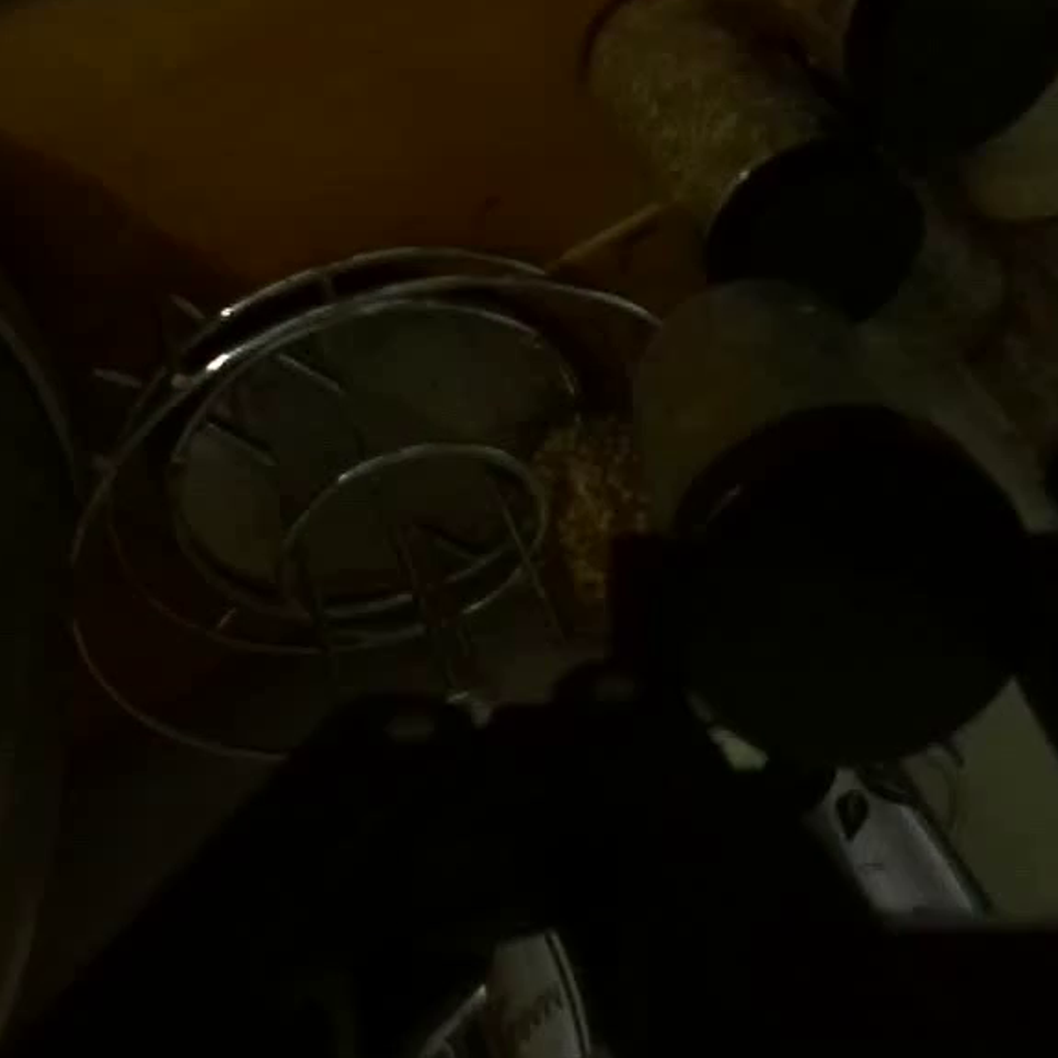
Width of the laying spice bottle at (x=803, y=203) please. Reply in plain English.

The real width of the laying spice bottle at (x=803, y=203) is roughly 3.5 cm.

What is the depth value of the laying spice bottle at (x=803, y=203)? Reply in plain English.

Seen from the camera, the laying spice bottle at (x=803, y=203) lies at a depth of 26.3 cm.

